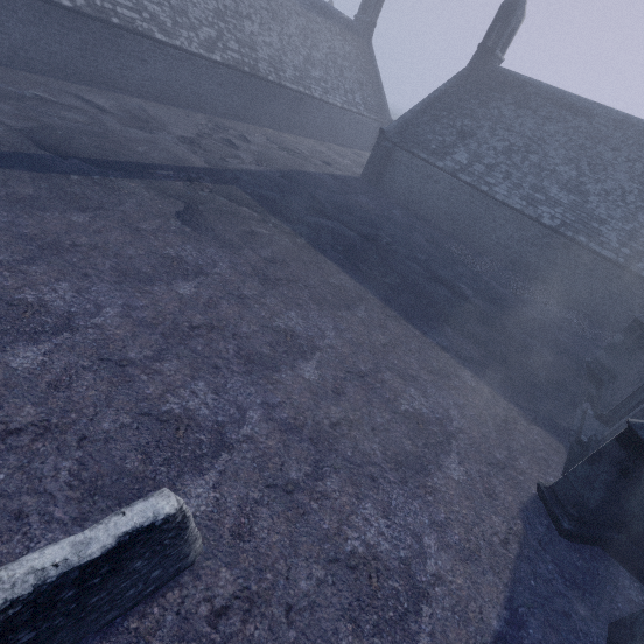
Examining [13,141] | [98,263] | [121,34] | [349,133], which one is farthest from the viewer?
[349,133]

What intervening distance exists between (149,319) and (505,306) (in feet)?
45.7

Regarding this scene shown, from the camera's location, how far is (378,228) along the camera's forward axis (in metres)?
17.5

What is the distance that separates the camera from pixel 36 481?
14.3 feet

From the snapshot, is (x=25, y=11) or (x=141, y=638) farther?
(x=25, y=11)

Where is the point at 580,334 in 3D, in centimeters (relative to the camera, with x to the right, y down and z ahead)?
(1129, 51, 1657)

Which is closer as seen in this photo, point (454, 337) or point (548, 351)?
point (454, 337)

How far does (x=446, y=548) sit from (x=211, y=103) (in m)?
25.6

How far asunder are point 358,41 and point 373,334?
1399 inches

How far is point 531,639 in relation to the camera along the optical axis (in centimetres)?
524

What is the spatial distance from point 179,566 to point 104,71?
2250cm

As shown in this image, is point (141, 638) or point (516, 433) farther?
point (516, 433)

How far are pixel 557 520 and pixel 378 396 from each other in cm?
373

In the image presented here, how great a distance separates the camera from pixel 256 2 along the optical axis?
80.1 ft

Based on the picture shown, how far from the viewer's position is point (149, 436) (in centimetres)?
530

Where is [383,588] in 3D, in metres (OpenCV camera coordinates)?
(0.79, 3.46, 4.98)

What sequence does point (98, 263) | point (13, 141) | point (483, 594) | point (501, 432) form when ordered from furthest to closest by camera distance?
point (13, 141) > point (501, 432) > point (98, 263) > point (483, 594)

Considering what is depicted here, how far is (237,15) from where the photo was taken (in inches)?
902

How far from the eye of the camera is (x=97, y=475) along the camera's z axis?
4.65 meters

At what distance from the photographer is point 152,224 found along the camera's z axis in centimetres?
983

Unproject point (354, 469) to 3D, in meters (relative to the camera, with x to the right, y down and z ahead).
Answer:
(0.52, 2.43, 6.26)

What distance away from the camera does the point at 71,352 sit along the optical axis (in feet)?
19.2

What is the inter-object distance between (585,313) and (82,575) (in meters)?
22.2
